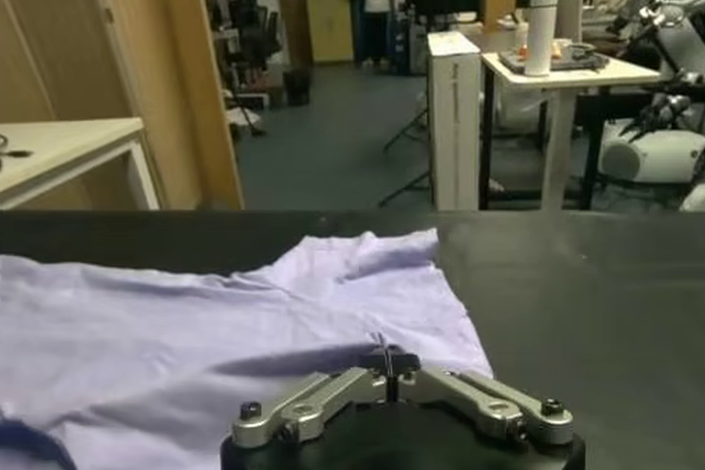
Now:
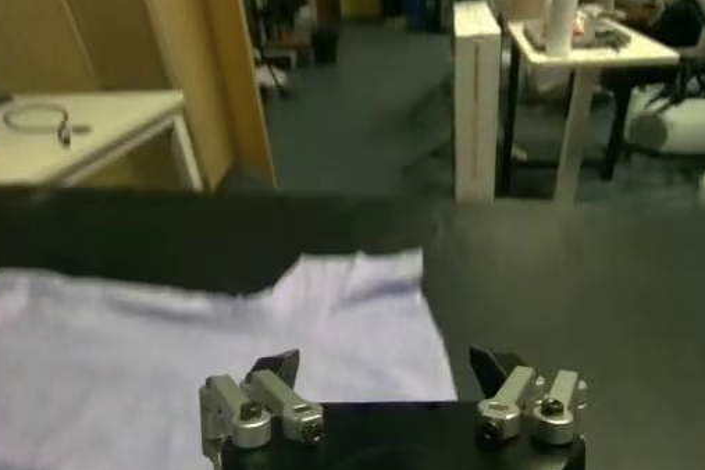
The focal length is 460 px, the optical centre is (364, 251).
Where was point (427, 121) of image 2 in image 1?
[402, 157]
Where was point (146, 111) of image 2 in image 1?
[98, 137]
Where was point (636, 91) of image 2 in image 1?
[607, 123]
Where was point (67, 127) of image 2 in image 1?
[2, 151]
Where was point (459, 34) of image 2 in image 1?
[436, 54]
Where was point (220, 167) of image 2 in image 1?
[187, 203]
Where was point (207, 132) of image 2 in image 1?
[174, 168]
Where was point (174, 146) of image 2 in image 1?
[131, 175]
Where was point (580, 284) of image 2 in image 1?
[615, 301]
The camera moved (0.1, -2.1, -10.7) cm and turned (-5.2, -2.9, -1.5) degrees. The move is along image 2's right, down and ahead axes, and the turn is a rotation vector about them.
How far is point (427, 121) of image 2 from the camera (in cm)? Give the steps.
Same point in image 1: (402, 157)
Lens distortion: small
With the camera's turn undone = (402, 157) rotated by (5.2, 2.9, 1.5) degrees = (430, 113)
Parallax in y = 113 - 121 = -8 px, too small to triangulate
Depth by eye: about 321.7 cm
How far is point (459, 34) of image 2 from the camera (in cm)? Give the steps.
Same point in image 1: (436, 54)
Lens distortion: small
With the camera's turn undone = (436, 54) rotated by (5.2, 2.9, 1.5) degrees = (470, 3)
Parallax in y = 3 - 34 = -31 px
Pixels from centre = 3 - 251 = -248 px
Depth = (focal length * move down - pixels from centre * move ahead) / parallax = (460 * (-2.1) - (-248) * (-10.7)) / (-31) = (-966 - 2653.6) / (-31) = -3619.6 / (-31) = 116.8 cm
